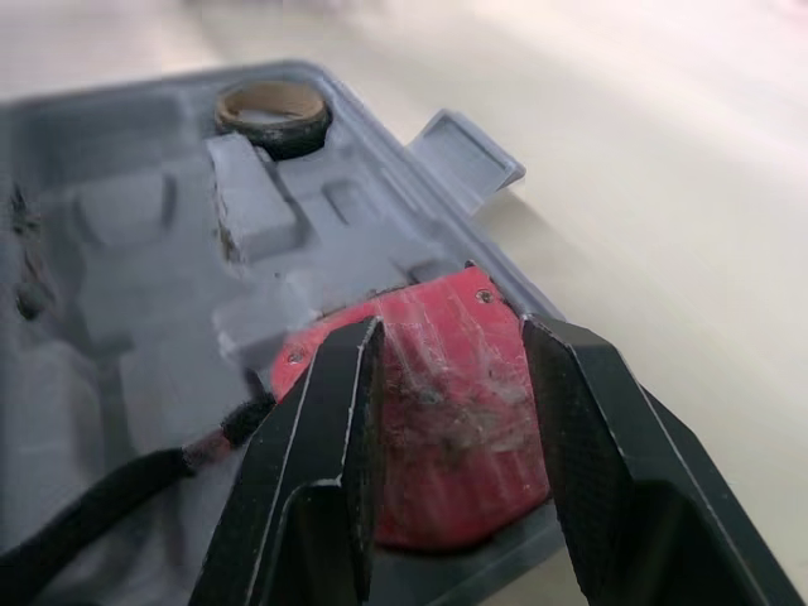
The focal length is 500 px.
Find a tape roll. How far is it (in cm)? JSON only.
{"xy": [272, 112], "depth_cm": 17.6}
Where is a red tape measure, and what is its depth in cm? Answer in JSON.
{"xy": [447, 405], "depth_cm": 9.7}
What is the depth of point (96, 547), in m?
0.082
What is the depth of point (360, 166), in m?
0.162
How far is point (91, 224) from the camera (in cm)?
14.1
